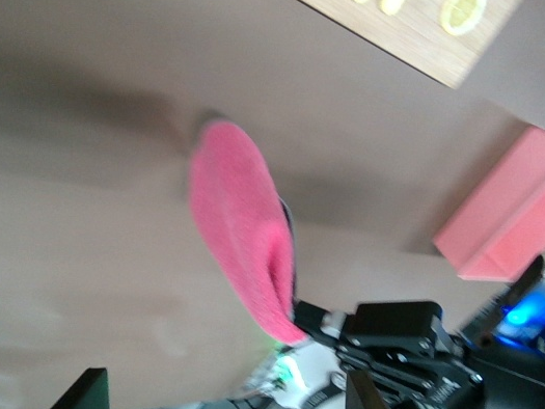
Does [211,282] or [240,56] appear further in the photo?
[211,282]

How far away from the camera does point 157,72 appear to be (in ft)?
1.425

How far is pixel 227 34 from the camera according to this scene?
0.442 metres

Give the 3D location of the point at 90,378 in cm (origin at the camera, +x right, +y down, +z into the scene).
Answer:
(-6.3, 6.0, 13.3)

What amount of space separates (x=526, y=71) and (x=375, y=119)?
289 mm

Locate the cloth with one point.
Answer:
(242, 222)

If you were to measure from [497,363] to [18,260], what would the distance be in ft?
1.810

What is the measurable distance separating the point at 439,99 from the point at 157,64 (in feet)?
1.433

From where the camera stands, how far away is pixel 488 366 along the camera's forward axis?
349 mm

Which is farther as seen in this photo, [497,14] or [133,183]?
[497,14]

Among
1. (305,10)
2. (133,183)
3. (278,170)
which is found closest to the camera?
(305,10)

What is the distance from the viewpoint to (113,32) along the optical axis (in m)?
0.393

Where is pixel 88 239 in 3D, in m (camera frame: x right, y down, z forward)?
(-0.248, 0.047, 0.529)

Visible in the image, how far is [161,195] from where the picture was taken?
1.755 ft

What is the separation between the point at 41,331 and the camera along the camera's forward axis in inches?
23.44

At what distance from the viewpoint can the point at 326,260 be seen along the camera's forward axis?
79.4cm

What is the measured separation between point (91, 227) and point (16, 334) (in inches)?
9.12

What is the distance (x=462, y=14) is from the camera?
534 mm
